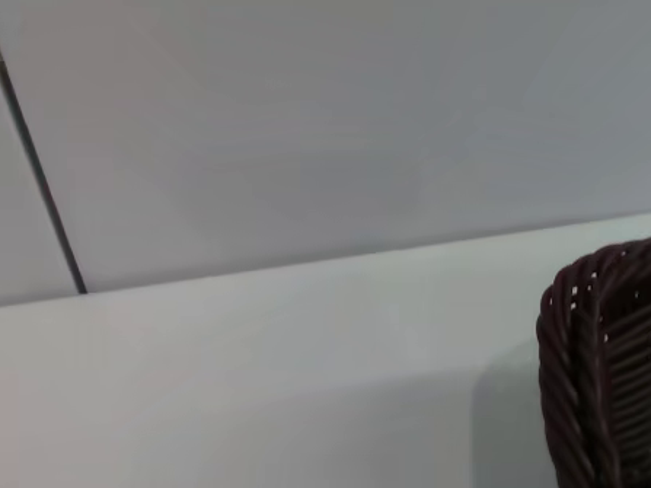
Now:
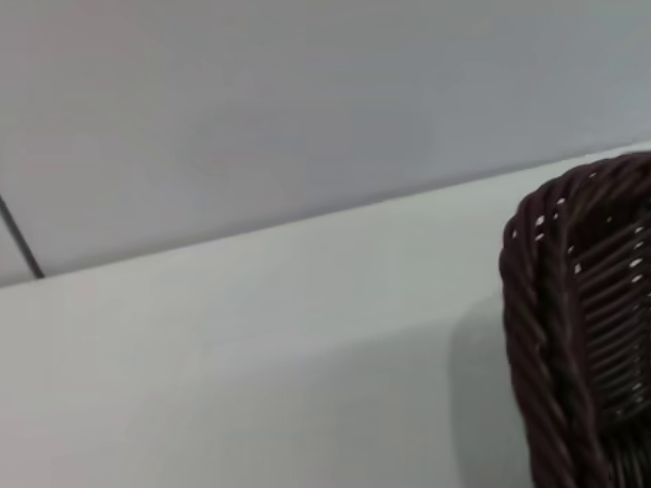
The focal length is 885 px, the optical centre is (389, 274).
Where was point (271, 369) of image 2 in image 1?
[302, 400]
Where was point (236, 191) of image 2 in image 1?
[280, 227]
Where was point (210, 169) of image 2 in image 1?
[259, 205]
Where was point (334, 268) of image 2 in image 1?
[367, 309]
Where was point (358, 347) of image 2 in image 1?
[387, 387]
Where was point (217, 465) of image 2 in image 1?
out of view
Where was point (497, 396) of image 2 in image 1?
[518, 446]
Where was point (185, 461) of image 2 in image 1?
[214, 482]
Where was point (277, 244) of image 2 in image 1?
[313, 280]
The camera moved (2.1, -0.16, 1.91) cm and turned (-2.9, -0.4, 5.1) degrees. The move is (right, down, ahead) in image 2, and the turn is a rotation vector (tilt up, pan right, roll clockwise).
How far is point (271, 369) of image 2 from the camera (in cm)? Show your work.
In image 1: (302, 400)
Lens distortion: small
With the camera's turn undone = (302, 400) rotated by (2.9, 0.4, -5.1) degrees = (318, 361)
Parallax in x = 318 - 271 = 47 px
Pixels from centre = 318 - 389 = -71 px
Depth = (focal length * move right - pixels from centre * move ahead) / parallax = (885 * 2.1 - (-71) * 1.91) / 47 = (1858.5 - (-135.61)) / 47 = 1994.11 / 47 = 42.4 cm
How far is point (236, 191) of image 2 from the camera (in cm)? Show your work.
In image 1: (280, 227)
Lens distortion: small
With the camera's turn undone = (280, 227) rotated by (2.9, 0.4, -5.1) degrees = (280, 192)
Parallax in x = 280 - 236 = 44 px
Pixels from centre = 280 - 389 = -109 px
Depth = (focal length * move right - pixels from centre * move ahead) / parallax = (885 * 2.1 - (-109) * 1.91) / 44 = (1858.5 - (-208.19)) / 44 = 2066.69 / 44 = 47.0 cm
